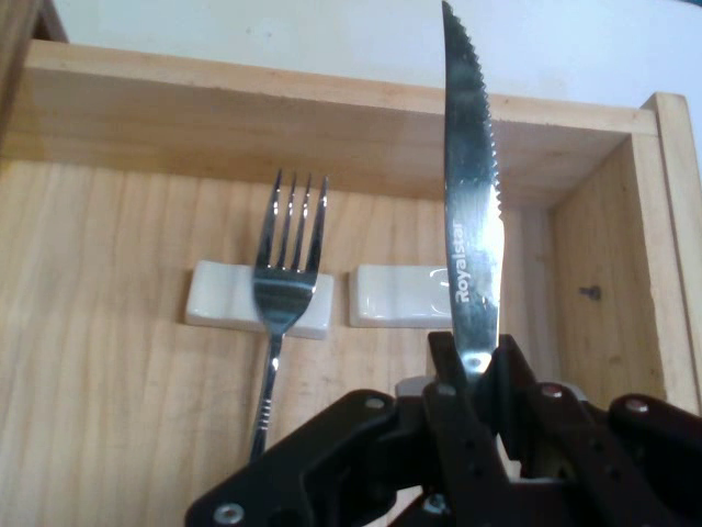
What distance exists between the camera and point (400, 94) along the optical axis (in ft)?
1.047

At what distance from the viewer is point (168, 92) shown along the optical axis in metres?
0.313

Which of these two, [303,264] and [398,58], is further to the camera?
[398,58]

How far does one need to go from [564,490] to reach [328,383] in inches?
9.55

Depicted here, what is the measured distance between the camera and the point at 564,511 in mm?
104

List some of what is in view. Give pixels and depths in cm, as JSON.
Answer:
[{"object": "silver metal fork", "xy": [283, 287], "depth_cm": 33.6}]

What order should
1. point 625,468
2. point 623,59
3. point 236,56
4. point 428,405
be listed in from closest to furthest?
1. point 625,468
2. point 428,405
3. point 236,56
4. point 623,59

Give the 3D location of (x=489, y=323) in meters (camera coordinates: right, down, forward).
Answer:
(0.035, 0.015, 0.169)

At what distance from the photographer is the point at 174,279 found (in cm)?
35.4

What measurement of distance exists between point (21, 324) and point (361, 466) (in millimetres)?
265

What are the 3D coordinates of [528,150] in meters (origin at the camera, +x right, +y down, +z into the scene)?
(0.091, -0.058, 0.344)

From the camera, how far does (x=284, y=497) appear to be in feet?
0.346

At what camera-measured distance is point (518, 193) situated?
0.384m

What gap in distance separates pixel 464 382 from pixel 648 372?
0.184 metres

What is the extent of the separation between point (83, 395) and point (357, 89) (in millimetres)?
199

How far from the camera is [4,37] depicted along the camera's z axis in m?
0.296

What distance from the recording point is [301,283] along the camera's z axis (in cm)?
33.8

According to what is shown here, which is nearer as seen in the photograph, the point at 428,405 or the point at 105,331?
the point at 428,405
